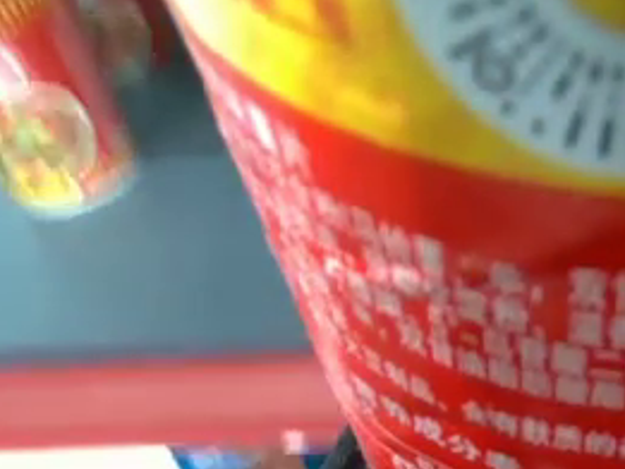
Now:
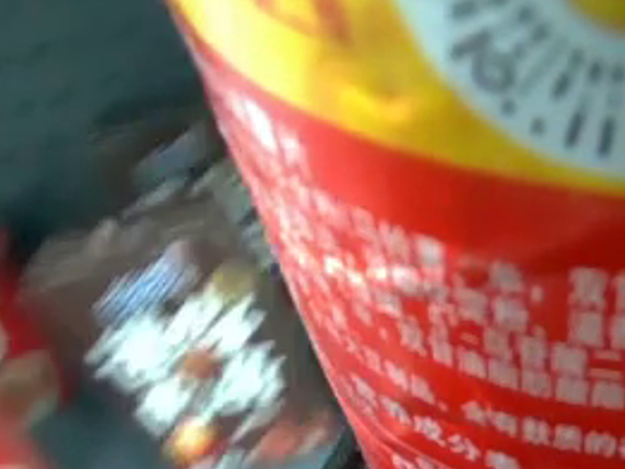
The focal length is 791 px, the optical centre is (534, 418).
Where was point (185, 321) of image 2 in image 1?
out of view
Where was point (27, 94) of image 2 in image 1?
out of view
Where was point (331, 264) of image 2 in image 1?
on the gripper
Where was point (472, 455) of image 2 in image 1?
on the gripper
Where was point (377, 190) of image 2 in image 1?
on the gripper
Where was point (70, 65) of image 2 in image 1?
out of view
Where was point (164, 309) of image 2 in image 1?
out of view
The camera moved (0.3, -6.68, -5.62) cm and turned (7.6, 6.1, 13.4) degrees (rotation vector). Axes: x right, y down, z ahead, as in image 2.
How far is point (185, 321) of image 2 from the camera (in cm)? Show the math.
In image 1: out of view, so can't triangulate
Depth: about 33.6 cm
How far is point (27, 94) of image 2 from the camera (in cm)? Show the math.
In image 1: out of view, so can't triangulate
Depth: about 40.7 cm
